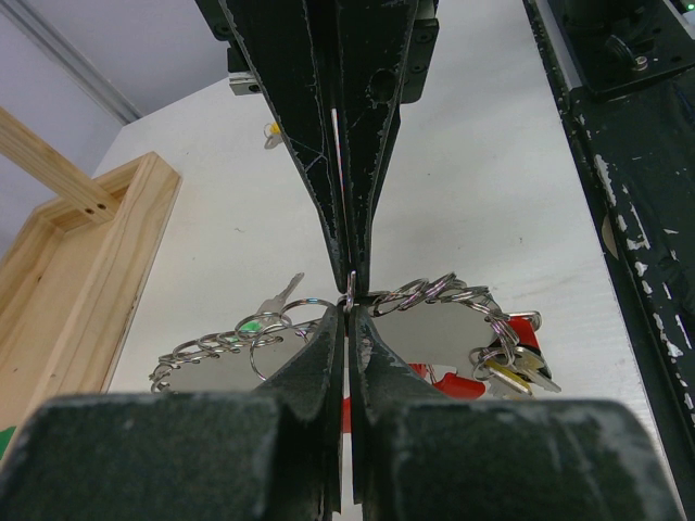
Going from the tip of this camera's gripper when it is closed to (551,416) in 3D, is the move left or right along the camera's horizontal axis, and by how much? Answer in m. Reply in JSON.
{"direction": "right", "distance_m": 0.018}

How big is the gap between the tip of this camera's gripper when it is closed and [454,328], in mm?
40

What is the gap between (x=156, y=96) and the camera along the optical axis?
31.67 inches

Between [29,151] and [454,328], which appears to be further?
[29,151]

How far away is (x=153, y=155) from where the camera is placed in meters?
0.514

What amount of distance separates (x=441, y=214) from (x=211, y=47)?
1.991 feet

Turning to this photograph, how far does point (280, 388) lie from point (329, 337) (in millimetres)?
33

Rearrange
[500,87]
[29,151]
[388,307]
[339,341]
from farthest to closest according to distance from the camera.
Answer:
[29,151] → [500,87] → [388,307] → [339,341]

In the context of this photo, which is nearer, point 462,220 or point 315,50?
point 315,50

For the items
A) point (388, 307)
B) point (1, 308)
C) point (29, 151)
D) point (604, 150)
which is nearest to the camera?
point (388, 307)

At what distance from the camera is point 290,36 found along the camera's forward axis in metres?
0.105

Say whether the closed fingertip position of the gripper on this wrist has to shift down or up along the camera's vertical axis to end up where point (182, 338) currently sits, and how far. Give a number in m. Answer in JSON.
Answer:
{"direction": "down", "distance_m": 0.051}

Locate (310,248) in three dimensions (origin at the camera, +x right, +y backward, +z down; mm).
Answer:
(-38, -368, -10)

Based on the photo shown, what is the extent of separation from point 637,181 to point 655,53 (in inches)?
4.59

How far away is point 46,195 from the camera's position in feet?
2.197

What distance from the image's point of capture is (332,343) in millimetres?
107

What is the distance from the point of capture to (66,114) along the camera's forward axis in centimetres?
72.3

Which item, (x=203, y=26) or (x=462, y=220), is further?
(x=203, y=26)

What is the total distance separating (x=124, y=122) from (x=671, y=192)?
0.886 meters

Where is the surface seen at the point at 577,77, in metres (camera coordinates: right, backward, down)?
(0.179, -0.338, -0.147)

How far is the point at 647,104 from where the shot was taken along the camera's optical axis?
0.292 meters

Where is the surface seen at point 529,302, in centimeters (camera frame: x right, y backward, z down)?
(10.5, -25.4, 2.6)

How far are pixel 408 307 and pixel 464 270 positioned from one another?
148 millimetres

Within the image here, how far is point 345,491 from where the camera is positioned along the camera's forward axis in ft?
0.333

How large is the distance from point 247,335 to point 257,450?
0.142m

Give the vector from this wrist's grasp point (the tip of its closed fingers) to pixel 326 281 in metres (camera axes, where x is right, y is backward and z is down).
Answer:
(-0.020, -0.188, -0.002)

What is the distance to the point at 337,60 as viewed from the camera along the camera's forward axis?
0.112 metres
